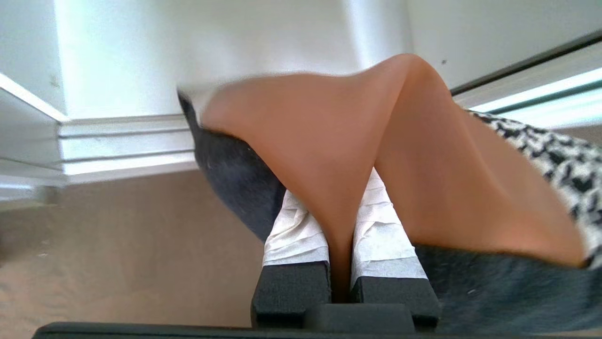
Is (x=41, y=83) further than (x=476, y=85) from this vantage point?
No

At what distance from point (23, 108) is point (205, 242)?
0.38m

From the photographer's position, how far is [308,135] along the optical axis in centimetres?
10.3

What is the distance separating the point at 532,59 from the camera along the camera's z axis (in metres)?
0.50

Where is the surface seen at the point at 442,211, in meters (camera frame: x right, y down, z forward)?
(0.055, 0.015, 0.121)

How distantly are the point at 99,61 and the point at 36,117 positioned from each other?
164 mm

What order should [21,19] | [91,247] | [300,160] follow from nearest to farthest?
[300,160]
[21,19]
[91,247]

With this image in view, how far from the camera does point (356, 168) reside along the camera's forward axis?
100mm

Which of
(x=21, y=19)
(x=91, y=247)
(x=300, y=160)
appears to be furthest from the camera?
(x=91, y=247)

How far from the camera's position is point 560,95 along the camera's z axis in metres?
0.50

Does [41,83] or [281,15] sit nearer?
[41,83]

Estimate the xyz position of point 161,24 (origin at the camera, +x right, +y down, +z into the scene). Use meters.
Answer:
(-0.262, -0.275, 0.561)

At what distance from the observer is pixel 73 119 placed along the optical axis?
51.6cm

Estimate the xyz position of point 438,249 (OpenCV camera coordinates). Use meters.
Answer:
(0.054, 0.030, 0.121)

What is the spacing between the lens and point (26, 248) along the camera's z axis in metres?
0.53

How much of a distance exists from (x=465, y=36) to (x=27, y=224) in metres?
0.90

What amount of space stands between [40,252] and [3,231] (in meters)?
0.07

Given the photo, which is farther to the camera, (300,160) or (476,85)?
(476,85)

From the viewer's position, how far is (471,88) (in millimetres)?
623

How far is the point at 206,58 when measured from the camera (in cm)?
57.5

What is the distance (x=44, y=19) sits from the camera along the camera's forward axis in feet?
1.57

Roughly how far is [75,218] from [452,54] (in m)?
0.82
